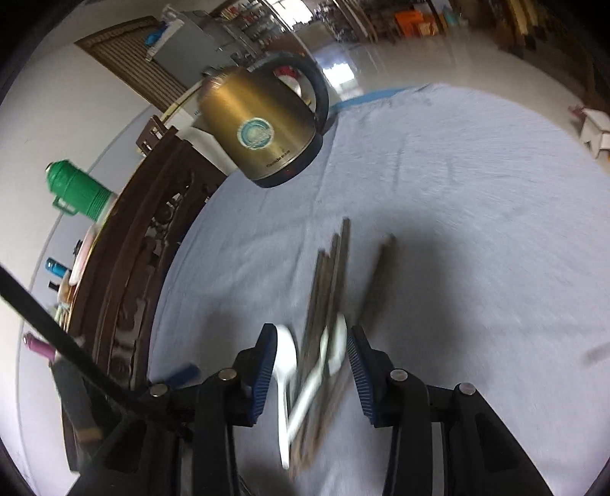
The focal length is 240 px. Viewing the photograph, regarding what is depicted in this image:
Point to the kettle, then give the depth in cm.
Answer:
(263,130), 32.2 cm

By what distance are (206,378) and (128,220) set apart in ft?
1.511

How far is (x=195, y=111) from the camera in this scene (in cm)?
116.7

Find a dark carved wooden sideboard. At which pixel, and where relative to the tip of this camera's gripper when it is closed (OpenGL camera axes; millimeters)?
(153, 244), offset (-429, 103, -408)

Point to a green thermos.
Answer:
[76, 191]

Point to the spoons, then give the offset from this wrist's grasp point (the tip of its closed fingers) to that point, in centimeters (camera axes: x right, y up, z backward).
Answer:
(286, 359), offset (-2.6, -6.1, -11.2)

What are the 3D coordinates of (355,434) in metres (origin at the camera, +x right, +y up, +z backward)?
(0.042, -0.152, -0.173)

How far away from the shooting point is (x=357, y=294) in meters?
0.235

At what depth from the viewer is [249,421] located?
0.073m

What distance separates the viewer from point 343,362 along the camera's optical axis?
212mm

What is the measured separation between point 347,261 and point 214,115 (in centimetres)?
30.8

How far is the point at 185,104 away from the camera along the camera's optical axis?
3.593 feet

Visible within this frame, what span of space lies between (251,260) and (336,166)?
19.5 centimetres

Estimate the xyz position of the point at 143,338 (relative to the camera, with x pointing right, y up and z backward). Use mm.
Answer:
(-414, -174, -459)

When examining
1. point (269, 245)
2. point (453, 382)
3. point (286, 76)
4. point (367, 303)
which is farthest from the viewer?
point (286, 76)

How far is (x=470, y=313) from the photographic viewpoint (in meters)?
0.167

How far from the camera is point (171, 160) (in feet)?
1.996

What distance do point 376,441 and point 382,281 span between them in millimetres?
156

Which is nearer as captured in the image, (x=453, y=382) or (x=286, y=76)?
(x=453, y=382)

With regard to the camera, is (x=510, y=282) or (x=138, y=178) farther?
(x=138, y=178)

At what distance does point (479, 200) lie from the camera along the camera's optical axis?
19.7 centimetres
